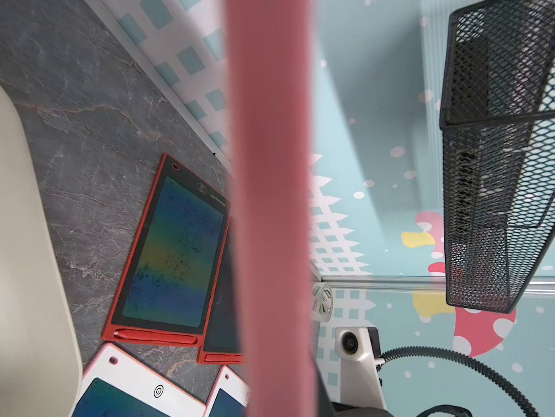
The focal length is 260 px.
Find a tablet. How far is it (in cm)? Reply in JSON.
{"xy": [162, 300], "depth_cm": 34.1}
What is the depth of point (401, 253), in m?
0.664
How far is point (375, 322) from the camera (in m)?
0.801
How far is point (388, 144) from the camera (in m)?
0.430
